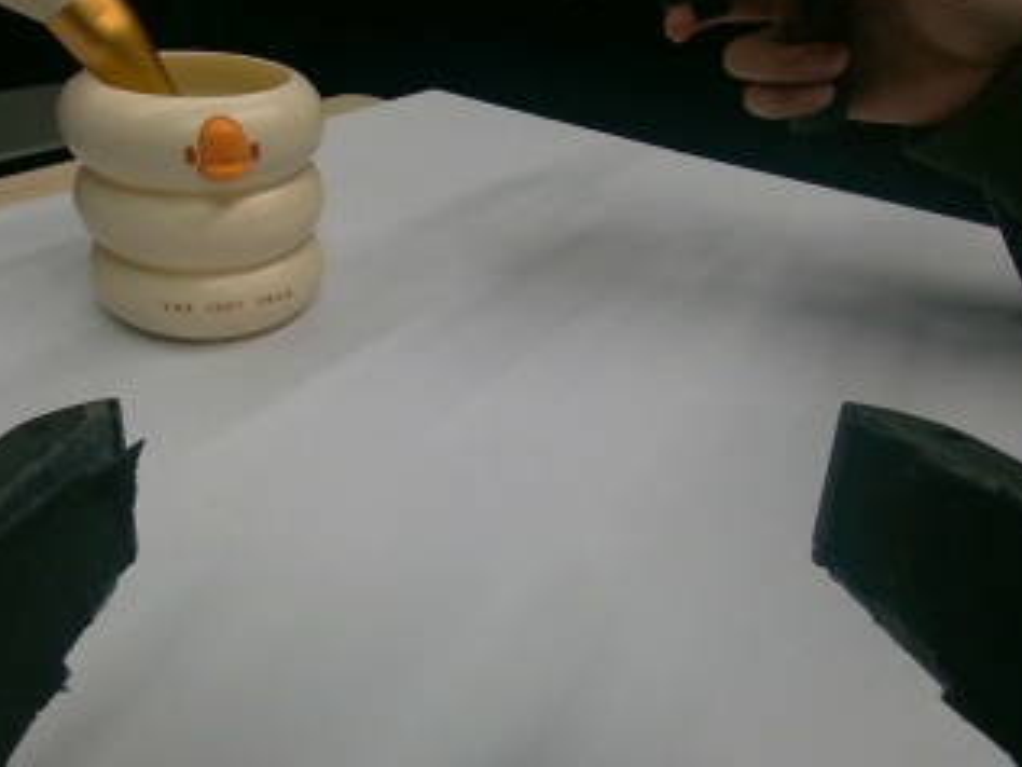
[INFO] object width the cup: 97 mm
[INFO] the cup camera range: 260 mm
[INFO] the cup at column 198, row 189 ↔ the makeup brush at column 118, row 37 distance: 67 mm
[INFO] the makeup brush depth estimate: 264 mm
